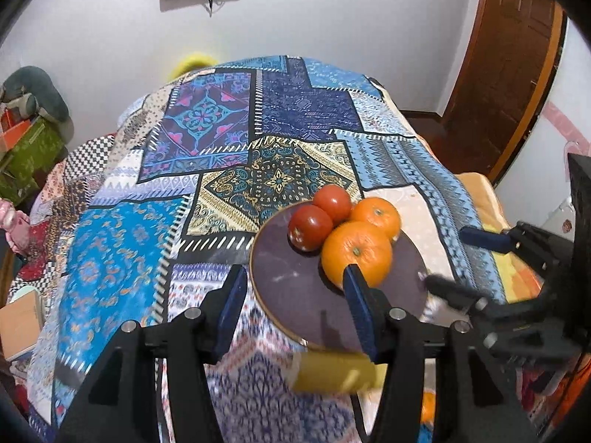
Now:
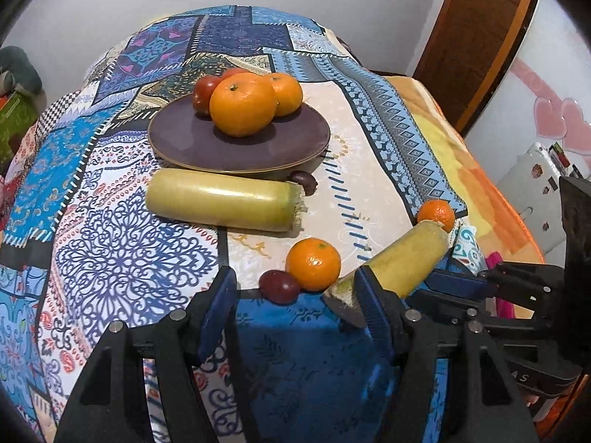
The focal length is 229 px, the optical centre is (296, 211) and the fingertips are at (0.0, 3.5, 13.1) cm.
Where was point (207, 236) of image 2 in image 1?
[342, 400]
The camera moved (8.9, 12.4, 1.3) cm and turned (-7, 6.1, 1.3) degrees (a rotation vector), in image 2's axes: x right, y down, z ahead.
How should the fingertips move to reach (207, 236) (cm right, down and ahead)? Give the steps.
In image 1: (342, 400)
Lens distortion: too large to triangulate
Depth ≈ 14.9 cm
Right of the camera ≈ -6.2 cm
Down from the camera ≈ 1.7 cm
From the fingertips = (right, down, depth) − fingertips = (-6.2, 1.7, 14.9) − (0.0, 3.5, 13.1) = (-6.2, -1.8, 1.8) cm
Would the fingertips close on that exact spot? no
